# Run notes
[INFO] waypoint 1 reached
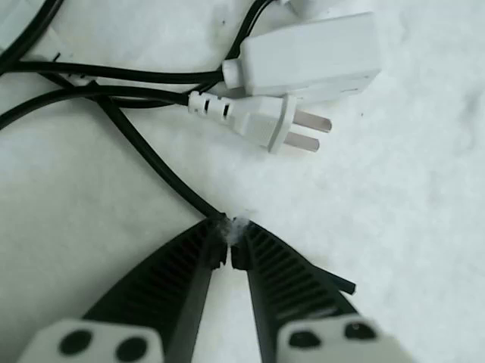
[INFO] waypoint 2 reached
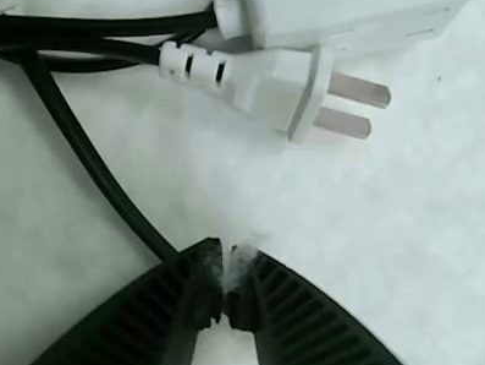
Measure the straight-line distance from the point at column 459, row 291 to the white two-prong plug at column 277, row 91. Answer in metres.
~0.069m
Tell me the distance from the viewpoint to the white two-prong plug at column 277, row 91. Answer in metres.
~0.129m
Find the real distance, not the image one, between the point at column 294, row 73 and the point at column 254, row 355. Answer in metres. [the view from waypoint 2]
~0.069m
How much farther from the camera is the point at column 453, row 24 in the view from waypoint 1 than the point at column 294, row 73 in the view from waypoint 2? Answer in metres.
0.029m
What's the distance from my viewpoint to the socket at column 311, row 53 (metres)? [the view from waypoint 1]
~0.126m
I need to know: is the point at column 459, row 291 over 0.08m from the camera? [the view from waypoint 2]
yes
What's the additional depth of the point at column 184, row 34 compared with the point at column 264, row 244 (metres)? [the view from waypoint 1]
~0.029m
